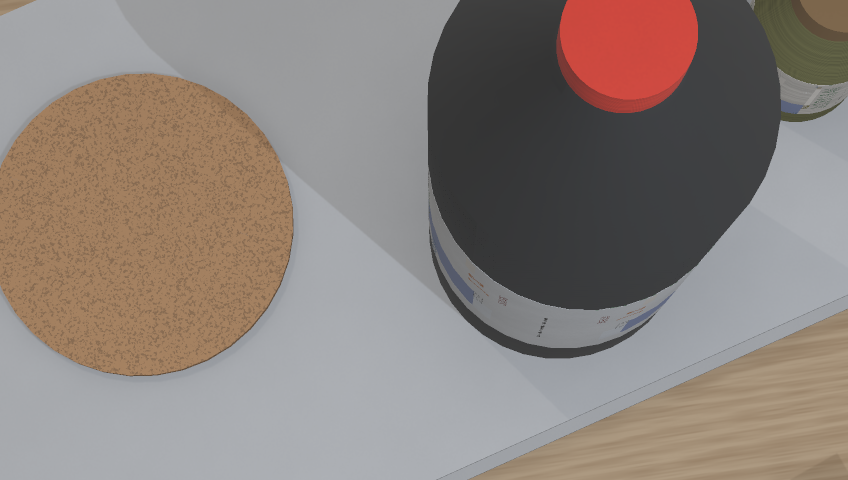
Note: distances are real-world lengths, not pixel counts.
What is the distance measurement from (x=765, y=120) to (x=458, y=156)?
0.076 meters

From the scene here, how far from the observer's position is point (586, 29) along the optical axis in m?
0.530

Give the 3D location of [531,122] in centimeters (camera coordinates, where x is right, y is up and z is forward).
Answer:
(2.5, 2.7, 56.8)

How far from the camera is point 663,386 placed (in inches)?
38.54

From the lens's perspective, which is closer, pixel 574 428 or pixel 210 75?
pixel 210 75

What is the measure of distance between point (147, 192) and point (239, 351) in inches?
2.48

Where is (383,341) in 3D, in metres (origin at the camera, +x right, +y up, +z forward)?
(-0.014, -0.035, 0.834)

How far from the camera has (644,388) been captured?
38.54 inches

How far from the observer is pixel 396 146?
33.18 inches

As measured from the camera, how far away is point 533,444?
97.6cm

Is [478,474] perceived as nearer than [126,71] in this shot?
No

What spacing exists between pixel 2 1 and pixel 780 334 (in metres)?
0.345

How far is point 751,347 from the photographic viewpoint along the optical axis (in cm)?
98.1

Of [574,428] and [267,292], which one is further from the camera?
[574,428]

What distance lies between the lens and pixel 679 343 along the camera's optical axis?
2.734 ft

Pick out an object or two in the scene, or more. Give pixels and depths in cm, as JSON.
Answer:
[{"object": "bottle", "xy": [590, 159], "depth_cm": 56.5}]

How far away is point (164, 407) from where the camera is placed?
32.71 inches

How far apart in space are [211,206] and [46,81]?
7.3 centimetres
